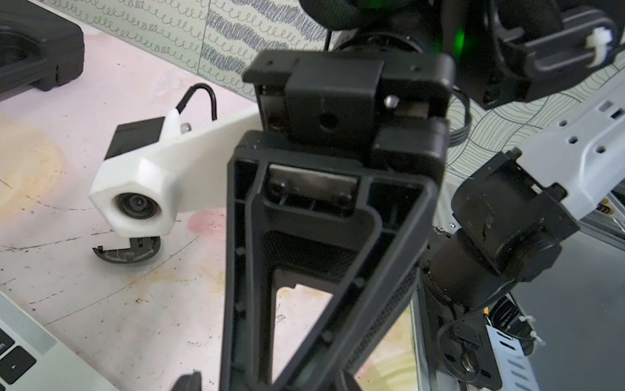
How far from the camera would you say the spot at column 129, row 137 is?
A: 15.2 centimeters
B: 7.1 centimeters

A

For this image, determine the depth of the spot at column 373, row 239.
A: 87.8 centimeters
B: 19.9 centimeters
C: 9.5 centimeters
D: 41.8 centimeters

C

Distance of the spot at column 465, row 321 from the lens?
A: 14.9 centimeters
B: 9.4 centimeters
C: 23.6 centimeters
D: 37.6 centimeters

D

